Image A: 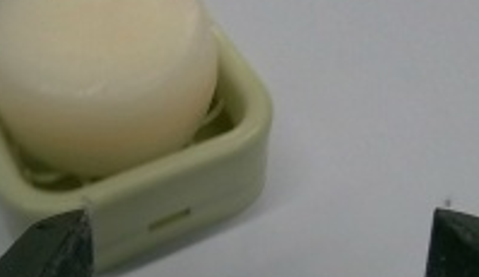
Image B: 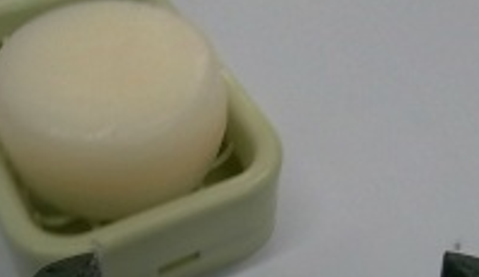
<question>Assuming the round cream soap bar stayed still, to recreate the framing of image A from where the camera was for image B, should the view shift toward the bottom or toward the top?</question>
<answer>Toward the bottom.</answer>
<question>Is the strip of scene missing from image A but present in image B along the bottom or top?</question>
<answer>Top.</answer>
